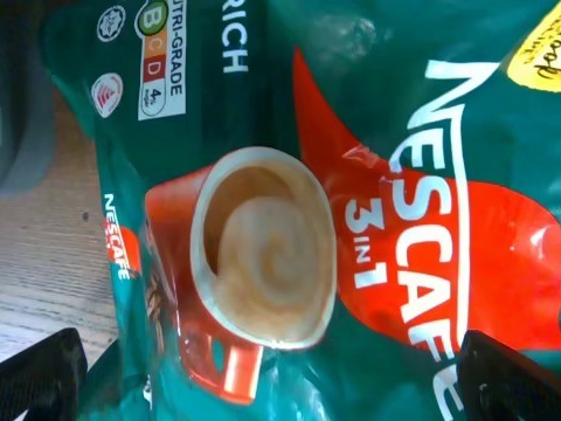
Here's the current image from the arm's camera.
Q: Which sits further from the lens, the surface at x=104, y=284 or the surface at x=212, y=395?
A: The surface at x=104, y=284
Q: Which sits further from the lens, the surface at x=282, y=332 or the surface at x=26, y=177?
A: The surface at x=26, y=177
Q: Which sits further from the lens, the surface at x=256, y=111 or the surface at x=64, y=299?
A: The surface at x=64, y=299
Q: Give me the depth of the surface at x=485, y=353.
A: Around 85 mm
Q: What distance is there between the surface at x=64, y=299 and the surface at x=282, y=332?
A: Around 184 mm
